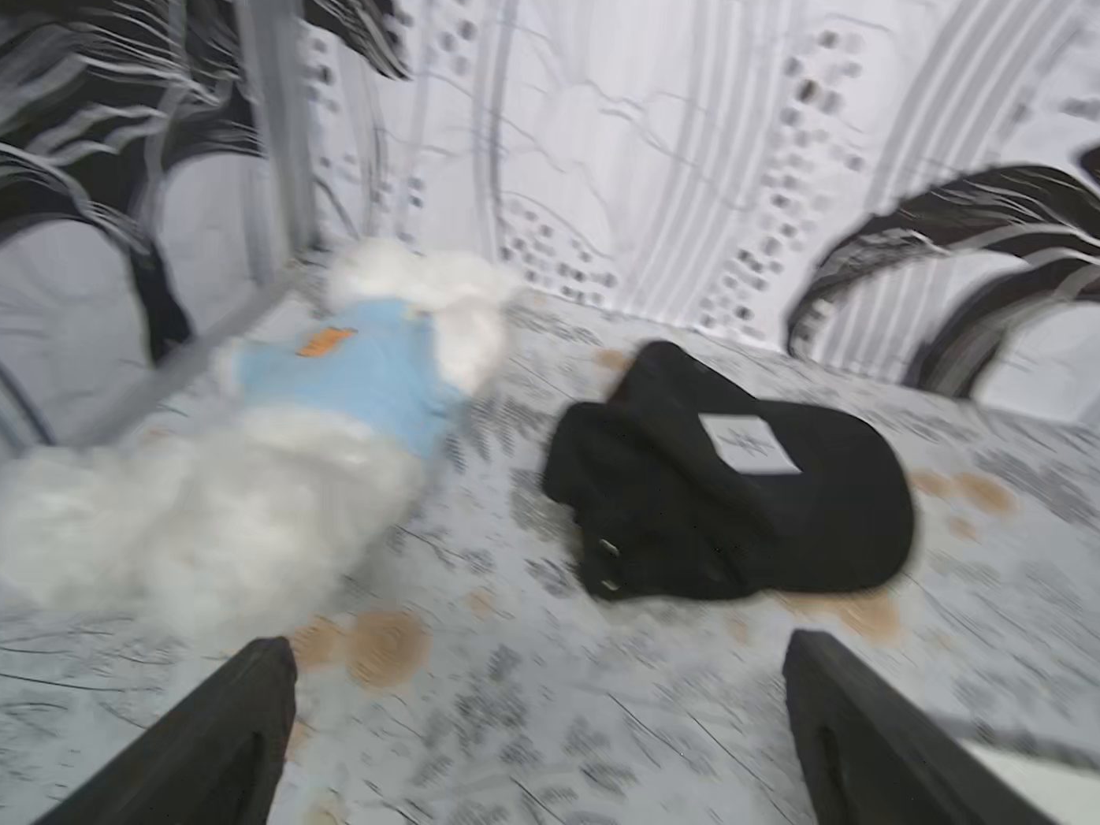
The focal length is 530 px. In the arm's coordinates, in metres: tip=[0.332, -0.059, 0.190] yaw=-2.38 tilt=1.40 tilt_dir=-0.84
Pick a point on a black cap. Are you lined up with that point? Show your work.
Black cap: at (697, 531)
Where the gripper would land if lowered straight down: below the image
Error right in the image ≈ 0.118 m
Error up in the image ≈ 0.140 m
Image right, in the arm's axes = (cos(yaw), sin(yaw)) = (cos(-2.38), sin(-2.38)) = (-0.724, -0.690)
Image up, in the arm's axes = (-sin(yaw), cos(yaw)) = (0.690, -0.724)
Move = error right × image right + error up × image up = 0.118 × (-0.724, -0.690) + 0.140 × (0.690, -0.724) = (0.011, -0.183) m
Goal = tip + move = (0.332, -0.059) + (0.011, -0.183) = (0.343, -0.242) m
Length of the move = √(0.011² + (-0.183)²) = 0.183 m
Lined up (within 0.02 m)? 0.183 ≥ 0.02, so no
